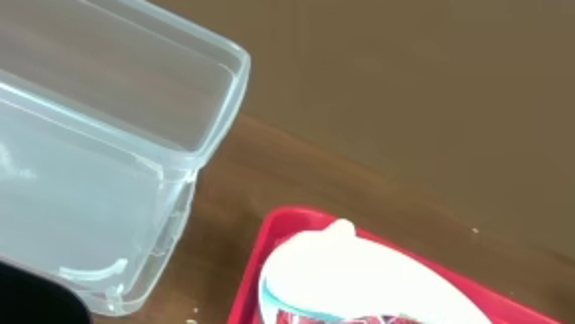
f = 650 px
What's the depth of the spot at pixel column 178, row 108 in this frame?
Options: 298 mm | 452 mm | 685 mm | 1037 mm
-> 452 mm
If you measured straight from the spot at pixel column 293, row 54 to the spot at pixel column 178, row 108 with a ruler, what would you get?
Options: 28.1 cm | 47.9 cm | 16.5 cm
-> 16.5 cm
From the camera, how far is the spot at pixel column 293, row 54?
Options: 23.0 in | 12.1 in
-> 23.0 in
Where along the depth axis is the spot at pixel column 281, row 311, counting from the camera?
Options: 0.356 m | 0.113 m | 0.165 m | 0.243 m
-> 0.356 m
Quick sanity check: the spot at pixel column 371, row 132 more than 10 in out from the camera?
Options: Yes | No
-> Yes
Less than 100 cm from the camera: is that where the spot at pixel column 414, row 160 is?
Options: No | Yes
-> Yes
